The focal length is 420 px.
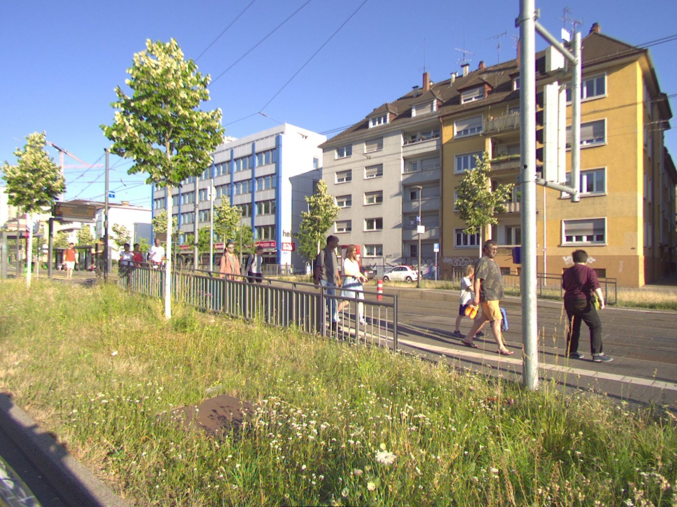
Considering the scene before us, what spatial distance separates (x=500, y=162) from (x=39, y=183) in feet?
101

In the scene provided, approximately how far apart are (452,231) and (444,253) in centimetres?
212

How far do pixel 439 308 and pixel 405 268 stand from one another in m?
23.2

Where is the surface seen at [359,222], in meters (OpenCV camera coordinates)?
(2.28, -3.28, 45.88)

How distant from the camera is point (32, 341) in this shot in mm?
6707

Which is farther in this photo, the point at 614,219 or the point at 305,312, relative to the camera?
the point at 614,219

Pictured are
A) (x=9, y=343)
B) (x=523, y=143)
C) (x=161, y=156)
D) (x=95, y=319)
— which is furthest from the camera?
(x=95, y=319)

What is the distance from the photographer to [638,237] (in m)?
27.9

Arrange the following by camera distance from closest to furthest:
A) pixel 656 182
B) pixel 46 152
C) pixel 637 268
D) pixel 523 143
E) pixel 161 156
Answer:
pixel 523 143 < pixel 161 156 < pixel 46 152 < pixel 637 268 < pixel 656 182

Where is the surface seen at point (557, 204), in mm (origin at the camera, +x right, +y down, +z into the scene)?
(15824, -3445, 30943)

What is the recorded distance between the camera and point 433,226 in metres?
41.6

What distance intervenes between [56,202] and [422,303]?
1567 centimetres

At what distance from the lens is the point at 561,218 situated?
30.8 meters

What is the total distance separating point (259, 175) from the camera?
188 ft

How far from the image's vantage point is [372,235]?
44817mm

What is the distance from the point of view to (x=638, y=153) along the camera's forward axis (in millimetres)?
28203

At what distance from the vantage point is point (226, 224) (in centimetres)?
3178

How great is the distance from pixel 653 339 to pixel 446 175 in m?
32.9

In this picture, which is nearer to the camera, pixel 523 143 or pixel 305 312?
pixel 523 143

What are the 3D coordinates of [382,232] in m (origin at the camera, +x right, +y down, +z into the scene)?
(4.56, -2.09, 43.82)

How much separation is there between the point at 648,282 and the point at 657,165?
10443 millimetres

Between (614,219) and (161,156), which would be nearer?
(161,156)

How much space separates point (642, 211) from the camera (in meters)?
29.8
